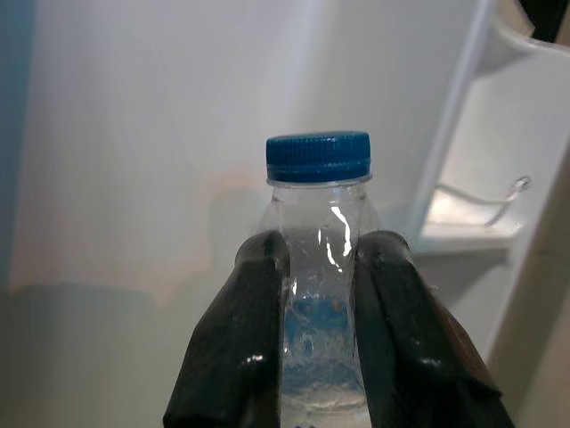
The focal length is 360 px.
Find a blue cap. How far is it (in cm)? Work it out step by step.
Location: (337, 155)
Edges: (266, 162), (370, 153)
Apparent size = sqrt((370 - 266)^2 + (162 - 153)^2) = 104 px
Actual size: about 2.7 cm
Distance = focal length * actual size / apparent size = 360 * 2.7 / 104 = 9.3 cm
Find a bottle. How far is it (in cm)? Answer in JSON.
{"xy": [317, 168], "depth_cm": 8.9}
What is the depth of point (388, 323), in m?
0.063
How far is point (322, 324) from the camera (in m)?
0.094
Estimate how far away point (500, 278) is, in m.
0.242
